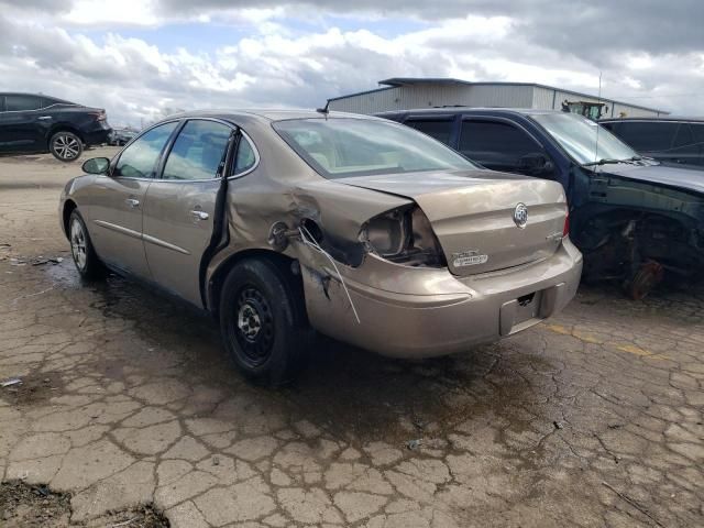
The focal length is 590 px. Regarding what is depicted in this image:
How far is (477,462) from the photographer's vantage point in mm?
2791

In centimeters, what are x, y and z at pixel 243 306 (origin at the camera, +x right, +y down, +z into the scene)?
(-63, 25, 347)

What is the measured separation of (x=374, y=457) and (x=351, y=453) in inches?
4.4

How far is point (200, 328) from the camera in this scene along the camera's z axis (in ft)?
14.6

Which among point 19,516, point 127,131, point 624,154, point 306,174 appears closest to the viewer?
point 19,516

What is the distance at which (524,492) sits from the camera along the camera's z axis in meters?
2.56

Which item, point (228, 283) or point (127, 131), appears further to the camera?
point (127, 131)

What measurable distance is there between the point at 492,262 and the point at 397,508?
1.30 meters

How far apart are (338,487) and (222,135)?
2285 mm

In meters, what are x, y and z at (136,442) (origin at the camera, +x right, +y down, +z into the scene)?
(-1.05, 0.87, 2.89)

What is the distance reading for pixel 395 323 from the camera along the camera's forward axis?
274 cm

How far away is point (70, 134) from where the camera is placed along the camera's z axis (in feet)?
45.2

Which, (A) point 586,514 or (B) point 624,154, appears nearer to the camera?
(A) point 586,514

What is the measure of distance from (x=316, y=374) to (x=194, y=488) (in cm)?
124

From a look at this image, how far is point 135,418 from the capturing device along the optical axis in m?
3.12

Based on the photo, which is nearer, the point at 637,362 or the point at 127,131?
the point at 637,362

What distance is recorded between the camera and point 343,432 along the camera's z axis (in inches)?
119

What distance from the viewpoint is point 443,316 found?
2.77 metres

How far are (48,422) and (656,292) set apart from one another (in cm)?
529

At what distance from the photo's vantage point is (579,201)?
17.5 feet

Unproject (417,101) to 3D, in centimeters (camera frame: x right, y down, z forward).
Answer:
(370, -916, 3350)

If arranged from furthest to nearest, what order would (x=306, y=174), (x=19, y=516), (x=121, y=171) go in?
(x=121, y=171) > (x=306, y=174) > (x=19, y=516)

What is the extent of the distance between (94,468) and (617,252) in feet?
15.4
